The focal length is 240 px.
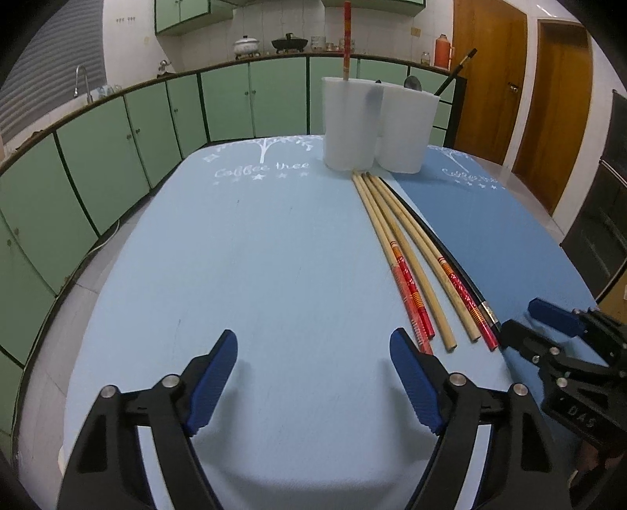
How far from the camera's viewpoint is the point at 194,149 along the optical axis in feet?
5.54

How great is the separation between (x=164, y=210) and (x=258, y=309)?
0.19m

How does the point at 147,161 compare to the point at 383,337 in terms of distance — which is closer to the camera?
the point at 383,337

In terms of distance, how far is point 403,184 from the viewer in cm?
28.0

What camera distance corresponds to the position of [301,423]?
107 millimetres

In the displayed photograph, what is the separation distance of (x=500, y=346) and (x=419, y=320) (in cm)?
7.3

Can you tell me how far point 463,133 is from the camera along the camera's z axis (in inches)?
73.07

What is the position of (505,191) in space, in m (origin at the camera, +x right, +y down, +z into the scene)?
(0.335, -0.132, 0.305)

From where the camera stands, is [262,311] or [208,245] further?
[208,245]

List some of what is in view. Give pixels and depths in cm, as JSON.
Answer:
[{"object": "white two-cup holder", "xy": [372, 125], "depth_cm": 25.4}]

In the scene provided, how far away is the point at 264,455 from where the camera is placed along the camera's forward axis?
0.09 m

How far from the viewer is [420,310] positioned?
0.15 meters

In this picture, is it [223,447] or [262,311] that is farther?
[262,311]

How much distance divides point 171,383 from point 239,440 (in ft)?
0.20

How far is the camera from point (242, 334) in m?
0.14

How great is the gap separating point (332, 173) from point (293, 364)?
0.793 feet

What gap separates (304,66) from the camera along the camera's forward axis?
1317mm

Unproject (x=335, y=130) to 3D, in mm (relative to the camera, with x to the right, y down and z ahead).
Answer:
(26, -167, 261)
